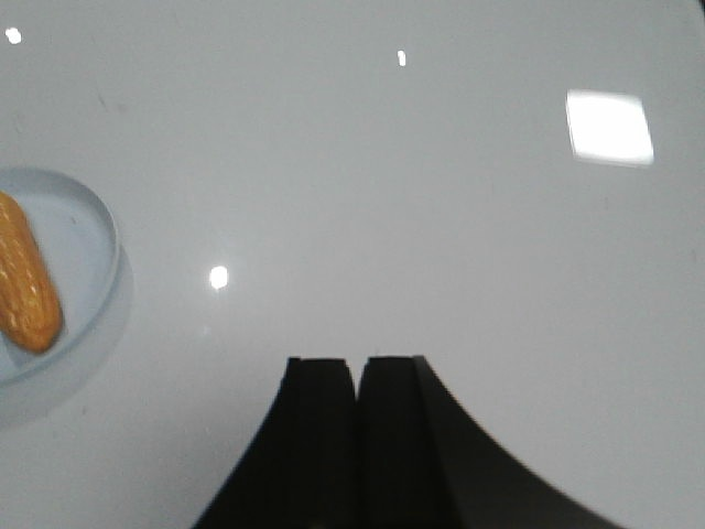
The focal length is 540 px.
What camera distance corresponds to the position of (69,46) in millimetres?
576

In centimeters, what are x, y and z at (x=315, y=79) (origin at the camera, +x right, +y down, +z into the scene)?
(-3.5, -17.8, 56.5)

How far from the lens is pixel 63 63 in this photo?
56.1cm

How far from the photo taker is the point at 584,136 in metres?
0.535

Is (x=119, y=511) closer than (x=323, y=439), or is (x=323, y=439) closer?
(x=323, y=439)

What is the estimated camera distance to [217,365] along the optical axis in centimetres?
38.5

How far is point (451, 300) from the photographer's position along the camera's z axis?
42.3cm

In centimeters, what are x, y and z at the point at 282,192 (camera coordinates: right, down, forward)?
(-5.8, -5.2, 47.7)

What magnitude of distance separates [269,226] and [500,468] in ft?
1.293

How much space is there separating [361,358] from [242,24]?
41.5 centimetres

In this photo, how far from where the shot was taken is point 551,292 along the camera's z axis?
431 mm

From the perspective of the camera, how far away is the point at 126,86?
1.791ft

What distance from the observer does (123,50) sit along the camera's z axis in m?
0.576

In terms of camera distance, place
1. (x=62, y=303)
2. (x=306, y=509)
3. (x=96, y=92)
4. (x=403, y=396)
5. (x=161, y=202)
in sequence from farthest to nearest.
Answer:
(x=96, y=92) → (x=161, y=202) → (x=62, y=303) → (x=403, y=396) → (x=306, y=509)

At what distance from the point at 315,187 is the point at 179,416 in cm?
22.0

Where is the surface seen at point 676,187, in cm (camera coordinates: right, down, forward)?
(30.0, -5.8, 50.1)

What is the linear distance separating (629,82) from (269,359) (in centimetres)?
48.2

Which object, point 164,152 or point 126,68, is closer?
point 164,152

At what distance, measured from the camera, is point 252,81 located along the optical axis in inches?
22.02

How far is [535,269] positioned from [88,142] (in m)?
0.411

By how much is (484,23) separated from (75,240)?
1.612 feet

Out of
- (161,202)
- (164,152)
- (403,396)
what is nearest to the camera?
(403,396)

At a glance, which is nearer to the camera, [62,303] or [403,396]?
[403,396]
